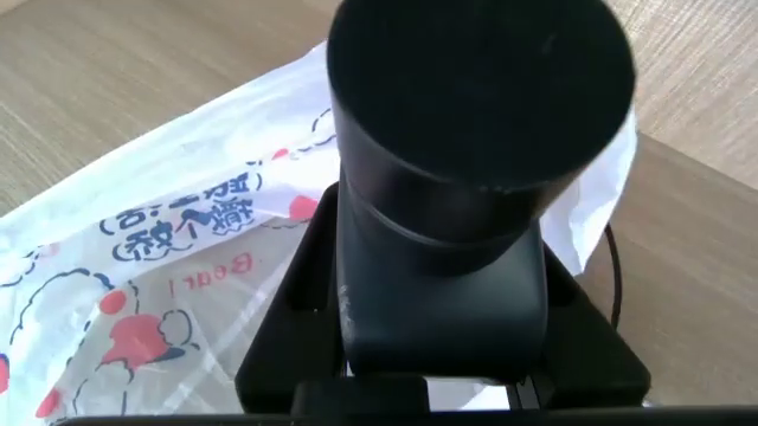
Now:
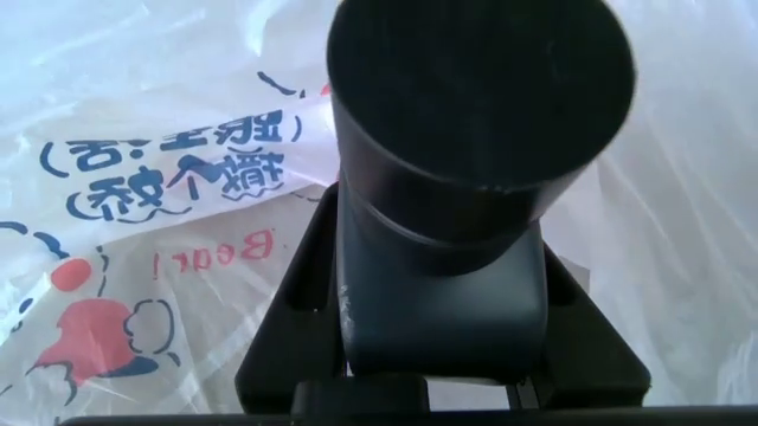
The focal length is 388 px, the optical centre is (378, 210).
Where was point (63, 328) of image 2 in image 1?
[114, 338]
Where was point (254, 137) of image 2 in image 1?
[230, 191]
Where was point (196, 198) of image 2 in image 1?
[195, 237]
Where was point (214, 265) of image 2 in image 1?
[213, 281]
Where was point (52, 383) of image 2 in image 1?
[116, 372]
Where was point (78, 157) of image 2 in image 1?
[120, 221]
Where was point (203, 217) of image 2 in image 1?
[201, 249]
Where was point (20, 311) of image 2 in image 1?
[84, 330]
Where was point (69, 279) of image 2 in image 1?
[112, 306]
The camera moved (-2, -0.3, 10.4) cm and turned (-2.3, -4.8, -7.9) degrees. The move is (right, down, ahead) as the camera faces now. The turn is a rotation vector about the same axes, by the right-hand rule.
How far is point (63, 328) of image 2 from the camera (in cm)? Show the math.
Same point in image 1: (114, 338)
Lens distortion: small
With the camera's turn undone = (114, 338) rotated by (2.3, 4.8, 7.9) degrees = (149, 282)
Disparity in x = 149 - 63 = 86 px
Pixels from centre = 149 - 378 = -229 px
Depth = (focal length * move right - pixels from centre * move ahead) / disparity = (388 * (-2) - (-229) * 10.4) / 86 = (-776 - (-2381.6)) / 86 = 1605.6 / 86 = 18.7 cm
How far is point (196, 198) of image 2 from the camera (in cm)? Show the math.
Same point in image 1: (195, 237)
Lens distortion: small
With the camera's turn undone = (195, 237) rotated by (2.3, 4.8, 7.9) degrees = (233, 198)
Disparity in x = 233 - 196 = 37 px
Pixels from centre = 233 - 378 = -145 px
Depth = (focal length * move right - pixels from centre * move ahead) / disparity = (388 * (-2) - (-145) * 10.4) / 37 = (-776 - (-1508)) / 37 = 732 / 37 = 19.8 cm
